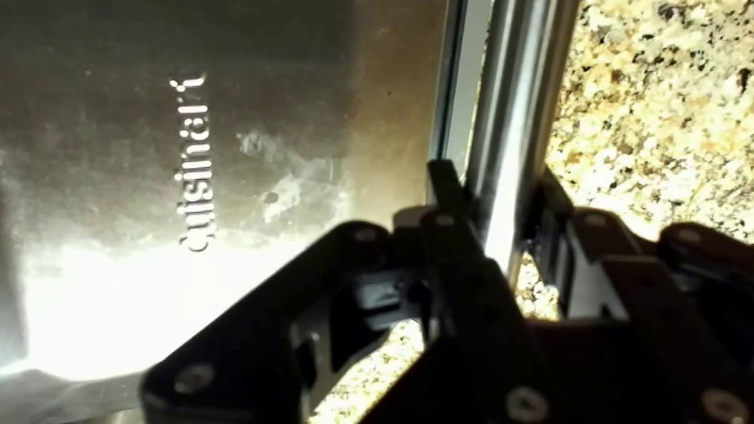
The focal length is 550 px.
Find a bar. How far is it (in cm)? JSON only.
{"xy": [537, 31], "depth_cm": 13.1}
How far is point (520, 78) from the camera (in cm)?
13.5
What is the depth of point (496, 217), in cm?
14.9
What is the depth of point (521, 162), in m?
0.143
